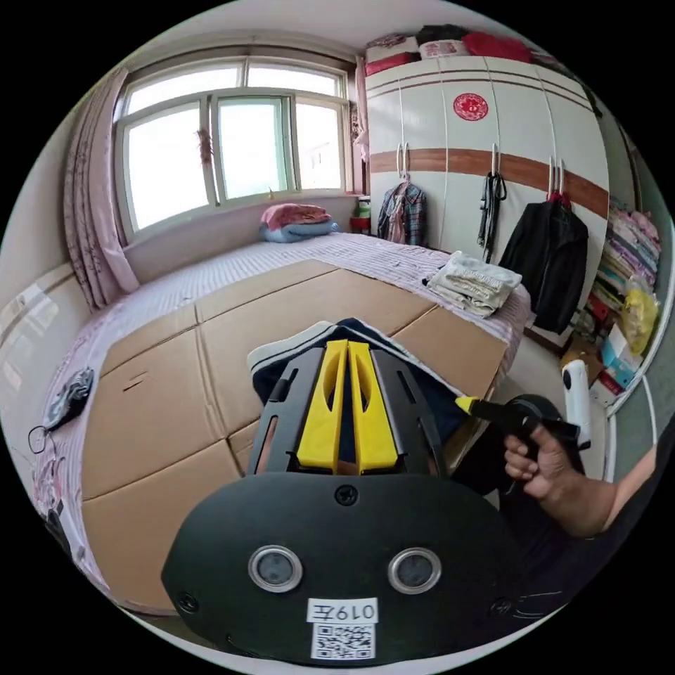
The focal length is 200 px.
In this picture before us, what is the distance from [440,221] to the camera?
222.2 centimetres

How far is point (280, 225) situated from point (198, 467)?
2441 mm

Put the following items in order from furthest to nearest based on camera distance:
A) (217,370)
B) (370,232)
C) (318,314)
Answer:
(370,232)
(318,314)
(217,370)

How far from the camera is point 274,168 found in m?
2.31

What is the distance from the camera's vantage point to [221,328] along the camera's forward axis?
0.79m

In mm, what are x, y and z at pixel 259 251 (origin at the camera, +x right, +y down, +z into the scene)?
(-898, -1010, 1969)

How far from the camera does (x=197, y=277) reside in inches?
61.23

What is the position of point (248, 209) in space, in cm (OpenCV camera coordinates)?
(-126.2, -181.5, 219.2)

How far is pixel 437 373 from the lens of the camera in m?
0.53

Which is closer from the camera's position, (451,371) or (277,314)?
(451,371)

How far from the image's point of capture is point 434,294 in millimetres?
954

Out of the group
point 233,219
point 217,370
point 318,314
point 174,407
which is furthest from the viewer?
point 233,219

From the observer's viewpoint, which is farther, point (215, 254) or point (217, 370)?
point (215, 254)

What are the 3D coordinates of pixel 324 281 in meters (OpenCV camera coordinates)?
(-0.089, -0.340, 1.082)

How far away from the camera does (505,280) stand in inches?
30.08

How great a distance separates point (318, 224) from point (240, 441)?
8.343 feet

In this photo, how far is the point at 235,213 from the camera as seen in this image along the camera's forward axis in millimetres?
2110

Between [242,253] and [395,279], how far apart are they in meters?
1.83

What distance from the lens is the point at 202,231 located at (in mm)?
1957

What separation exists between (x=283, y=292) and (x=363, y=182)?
3482mm

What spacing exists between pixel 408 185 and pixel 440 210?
22.54 inches

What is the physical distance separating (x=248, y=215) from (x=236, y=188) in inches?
22.26

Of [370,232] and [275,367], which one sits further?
[370,232]
